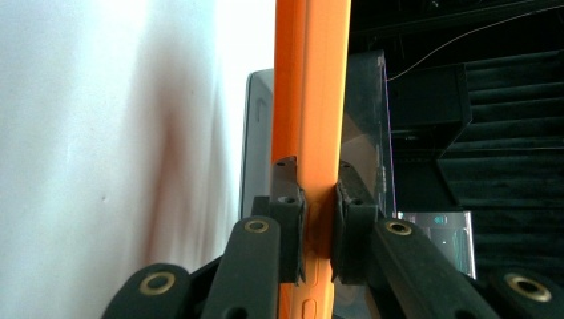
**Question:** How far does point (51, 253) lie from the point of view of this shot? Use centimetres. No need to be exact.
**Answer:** Approximately 8 cm

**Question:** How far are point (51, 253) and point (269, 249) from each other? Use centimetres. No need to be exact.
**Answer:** Approximately 7 cm

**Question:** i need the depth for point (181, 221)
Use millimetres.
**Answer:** Approximately 138 mm

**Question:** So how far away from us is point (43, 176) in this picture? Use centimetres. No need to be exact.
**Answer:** Approximately 8 cm

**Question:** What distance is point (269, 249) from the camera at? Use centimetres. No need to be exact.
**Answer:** Approximately 6 cm

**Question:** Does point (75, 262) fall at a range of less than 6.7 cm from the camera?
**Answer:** No

